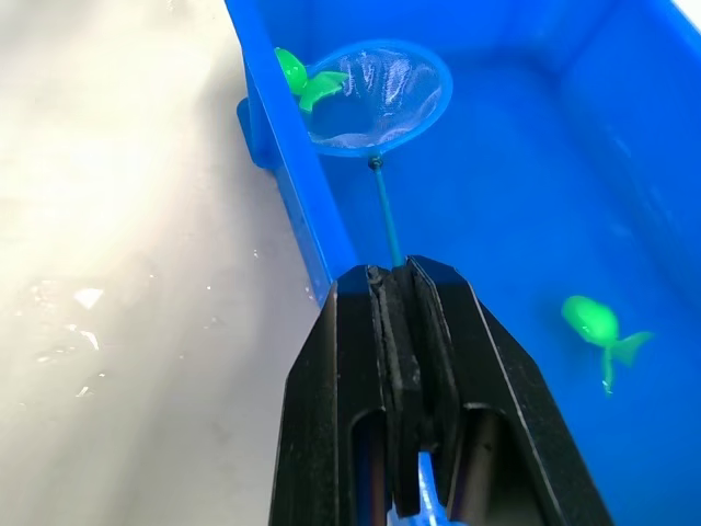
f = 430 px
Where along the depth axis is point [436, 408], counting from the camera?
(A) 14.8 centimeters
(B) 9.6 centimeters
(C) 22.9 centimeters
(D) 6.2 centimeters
D

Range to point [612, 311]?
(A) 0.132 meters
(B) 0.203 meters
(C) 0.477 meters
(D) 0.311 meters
B

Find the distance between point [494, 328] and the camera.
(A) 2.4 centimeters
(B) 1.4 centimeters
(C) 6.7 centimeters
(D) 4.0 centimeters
C

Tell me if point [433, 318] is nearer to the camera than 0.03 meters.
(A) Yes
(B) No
B

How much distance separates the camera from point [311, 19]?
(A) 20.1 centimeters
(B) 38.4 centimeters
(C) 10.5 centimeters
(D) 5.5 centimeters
A

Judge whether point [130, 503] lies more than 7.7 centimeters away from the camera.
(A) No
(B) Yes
B

